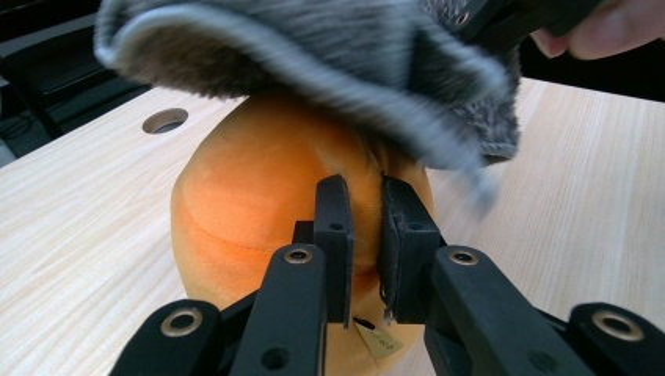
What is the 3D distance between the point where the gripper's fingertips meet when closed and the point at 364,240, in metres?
0.018

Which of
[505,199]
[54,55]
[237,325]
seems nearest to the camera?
[237,325]

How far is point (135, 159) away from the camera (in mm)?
327

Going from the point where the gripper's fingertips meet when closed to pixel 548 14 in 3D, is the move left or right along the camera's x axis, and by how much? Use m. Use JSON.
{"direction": "right", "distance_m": 0.054}

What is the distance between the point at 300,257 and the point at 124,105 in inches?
16.94

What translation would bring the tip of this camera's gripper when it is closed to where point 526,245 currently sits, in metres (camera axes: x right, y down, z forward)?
(0.116, 0.029, 0.106)

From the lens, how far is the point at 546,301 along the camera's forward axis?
0.192 meters

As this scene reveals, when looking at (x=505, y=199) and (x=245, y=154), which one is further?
(x=505, y=199)

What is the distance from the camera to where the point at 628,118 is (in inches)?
11.87

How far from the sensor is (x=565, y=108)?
1.051 feet

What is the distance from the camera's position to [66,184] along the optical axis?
0.310 m

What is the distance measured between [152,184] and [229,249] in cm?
23.3

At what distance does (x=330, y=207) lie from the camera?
8.6 cm

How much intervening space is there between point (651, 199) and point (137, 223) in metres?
0.377

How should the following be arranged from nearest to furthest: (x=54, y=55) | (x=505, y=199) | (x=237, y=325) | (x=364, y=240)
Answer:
(x=237, y=325), (x=364, y=240), (x=505, y=199), (x=54, y=55)

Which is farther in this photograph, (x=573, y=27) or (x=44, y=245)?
(x=44, y=245)

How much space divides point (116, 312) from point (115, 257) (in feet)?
0.155

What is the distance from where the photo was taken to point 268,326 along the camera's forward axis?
0.174 ft

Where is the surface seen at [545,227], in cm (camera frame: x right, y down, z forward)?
(14.3, 2.7, 22.8)

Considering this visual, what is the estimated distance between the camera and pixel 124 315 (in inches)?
8.24

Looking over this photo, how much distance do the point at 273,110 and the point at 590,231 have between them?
8.81 inches

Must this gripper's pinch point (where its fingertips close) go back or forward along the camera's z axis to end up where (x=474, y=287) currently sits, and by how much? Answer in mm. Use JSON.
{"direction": "back", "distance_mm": 52}

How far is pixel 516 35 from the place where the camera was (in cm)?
10.8

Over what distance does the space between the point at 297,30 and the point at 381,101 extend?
3.2 cm

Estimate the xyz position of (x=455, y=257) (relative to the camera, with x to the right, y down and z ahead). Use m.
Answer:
(0.026, 0.015, 0.072)

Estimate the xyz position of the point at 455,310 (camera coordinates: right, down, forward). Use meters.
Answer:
(0.022, 0.022, 0.062)
